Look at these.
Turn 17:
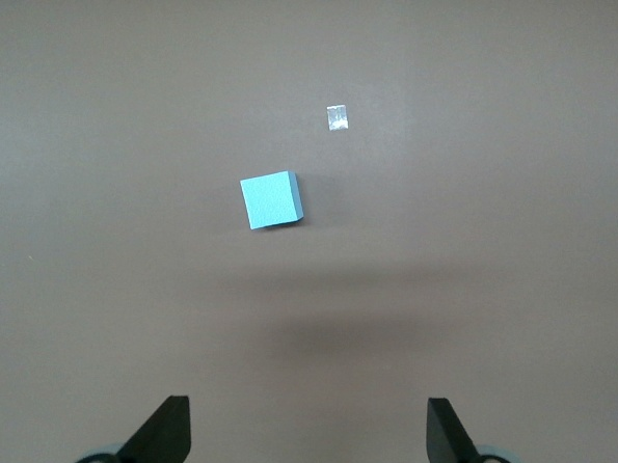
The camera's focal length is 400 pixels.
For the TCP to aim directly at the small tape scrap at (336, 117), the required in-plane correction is 0.01 m to the right and 0.20 m up.
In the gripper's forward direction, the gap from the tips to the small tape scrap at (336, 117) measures 0.37 m.
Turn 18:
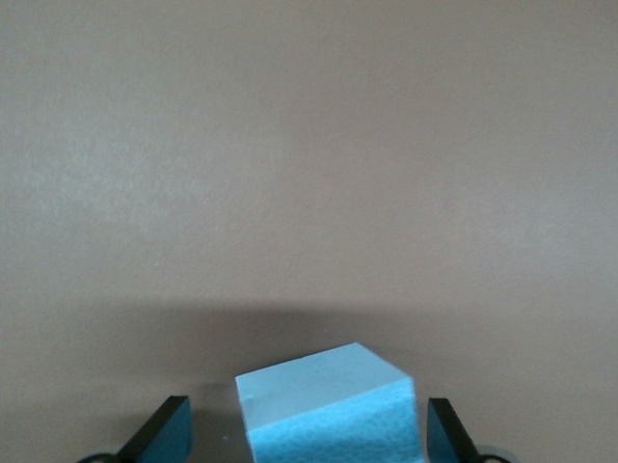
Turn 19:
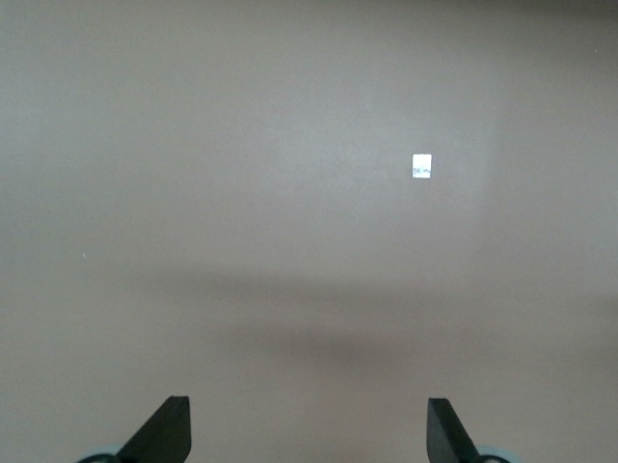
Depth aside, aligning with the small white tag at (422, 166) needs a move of 0.12 m to the right and 0.14 m up.
